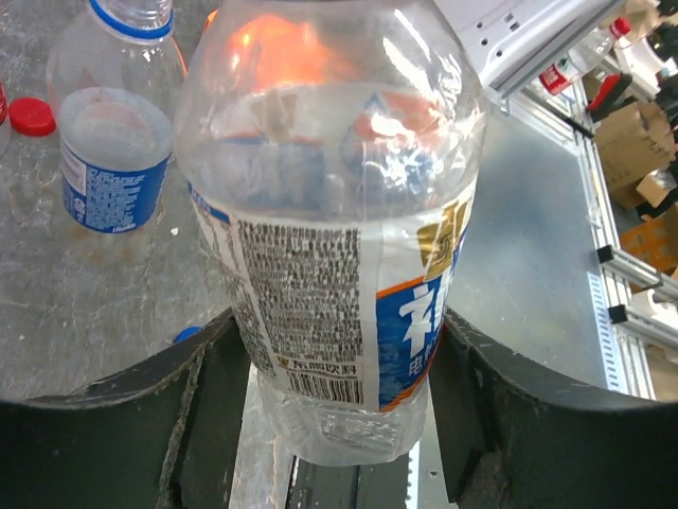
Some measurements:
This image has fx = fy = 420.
Q1. Applying a synthetic depth-of-field filter focused right near the lens, which would lose less detail, the blue-labelled bottle located at (117, 69) or the red cap located at (32, 117)?
(1) the red cap
(2) the blue-labelled bottle
A1. (2) the blue-labelled bottle

Q2. For the blue-labelled bottle located at (117, 69) to stay on its side of the gripper but get farther away, must it move right or left in the camera's view?
(1) left
(2) right
A2. (1) left

Q3. Would pushing the red cap located at (32, 117) toward the gripper mean moving it rightward in the camera's view?
(1) yes
(2) no
A3. (1) yes

Q4. A hand reaching in from which edge of the photo is less likely to knock the blue-labelled bottle located at (117, 69), left or right?
(1) right
(2) left
A4. (1) right

Q5. Advising a photographer using on-camera flash on two matching objects: which risks being underexposed, the blue-labelled bottle located at (117, 69) or the red cap located at (32, 117)?
(1) the blue-labelled bottle
(2) the red cap
A5. (2) the red cap

